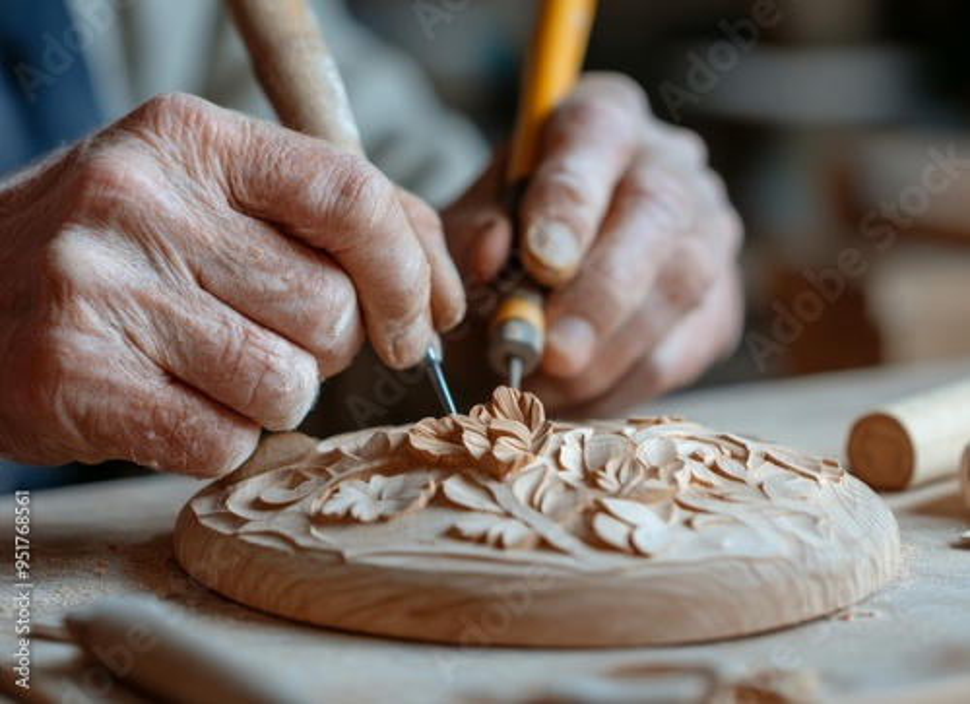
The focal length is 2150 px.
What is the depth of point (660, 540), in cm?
57.4
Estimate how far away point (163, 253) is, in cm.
62.2
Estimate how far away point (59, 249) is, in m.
0.610
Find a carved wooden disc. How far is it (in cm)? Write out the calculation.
Location: (542, 534)
Edges: (181, 528), (897, 534)
Apparent span = sqrt((897 - 181)^2 + (534 - 528)^2) = 716 px
Real span: about 19.6 cm
Distance from the camera = focal length * real span / apparent span = 2150 * 19.6 / 716 = 58.9 cm
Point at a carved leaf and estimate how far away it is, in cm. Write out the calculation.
Location: (381, 497)
Edges: (321, 507), (435, 487)
Apparent span = sqrt((435 - 321)^2 + (507 - 487)^2) = 116 px
Real span: about 3.3 cm
Distance from the camera = focal length * real span / apparent span = 2150 * 3.3 / 116 = 61.2 cm
